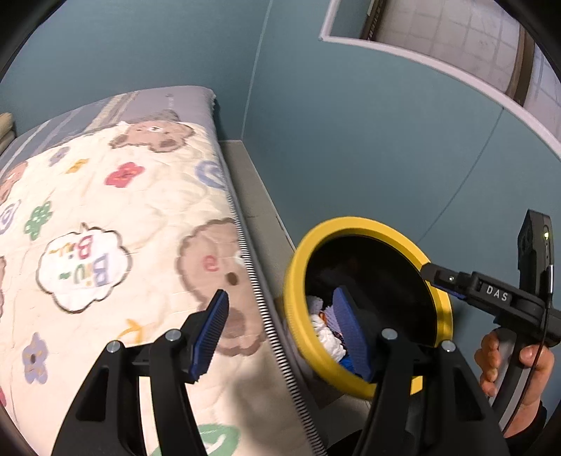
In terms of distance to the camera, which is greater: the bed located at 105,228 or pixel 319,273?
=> Pixel 319,273.
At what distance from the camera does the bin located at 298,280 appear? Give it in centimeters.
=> 23.6 cm.
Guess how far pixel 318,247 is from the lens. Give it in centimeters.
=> 29.6 cm.
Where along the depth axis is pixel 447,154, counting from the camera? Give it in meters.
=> 0.303 m.
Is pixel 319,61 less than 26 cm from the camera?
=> No.
